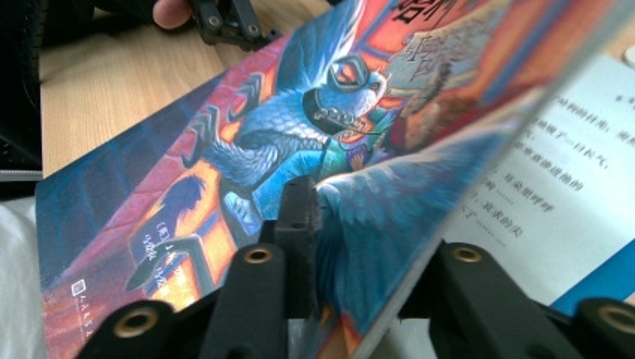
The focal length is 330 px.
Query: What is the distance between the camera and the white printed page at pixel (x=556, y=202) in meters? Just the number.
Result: 0.154
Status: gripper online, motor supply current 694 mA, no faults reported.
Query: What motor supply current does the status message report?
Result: 694 mA
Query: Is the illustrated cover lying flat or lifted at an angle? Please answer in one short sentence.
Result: The illustrated cover is lifted at an angle.
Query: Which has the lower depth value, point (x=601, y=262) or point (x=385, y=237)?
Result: point (x=385, y=237)
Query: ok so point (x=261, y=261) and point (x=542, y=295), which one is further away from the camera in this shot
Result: point (x=542, y=295)
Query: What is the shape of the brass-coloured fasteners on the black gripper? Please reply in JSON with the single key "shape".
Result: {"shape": "round"}
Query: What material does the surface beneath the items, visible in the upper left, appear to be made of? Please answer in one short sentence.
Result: The surface appears to be made of light-coloured wood.
